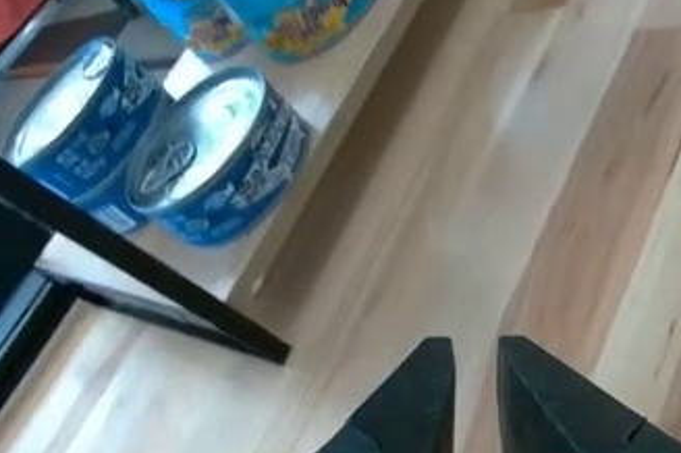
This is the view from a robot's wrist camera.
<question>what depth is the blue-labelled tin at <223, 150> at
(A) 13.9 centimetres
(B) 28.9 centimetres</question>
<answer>B</answer>
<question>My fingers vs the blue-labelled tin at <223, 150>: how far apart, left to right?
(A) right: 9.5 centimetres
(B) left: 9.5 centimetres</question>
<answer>B</answer>
